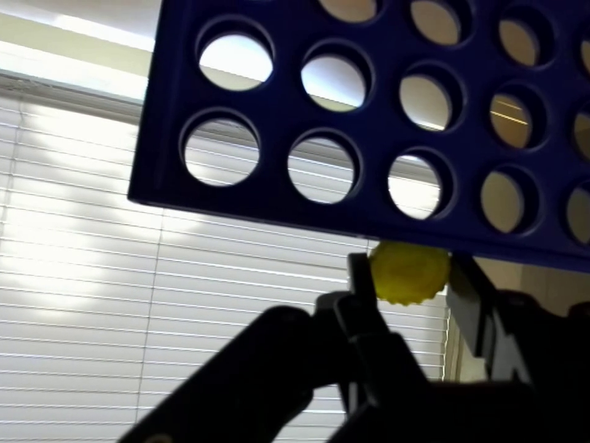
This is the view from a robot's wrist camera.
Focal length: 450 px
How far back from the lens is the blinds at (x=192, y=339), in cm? 68.8 cm.
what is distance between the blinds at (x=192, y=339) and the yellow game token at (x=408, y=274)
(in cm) 58.8 cm.
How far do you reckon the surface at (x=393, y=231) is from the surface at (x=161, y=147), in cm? 8.1 cm.
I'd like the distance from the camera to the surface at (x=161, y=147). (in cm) 14.7 cm.
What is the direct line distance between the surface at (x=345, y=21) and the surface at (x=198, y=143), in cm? 57.1 cm.
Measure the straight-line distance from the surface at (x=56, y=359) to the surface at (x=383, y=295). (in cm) 61.9 cm.
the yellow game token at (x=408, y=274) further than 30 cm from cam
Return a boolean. False
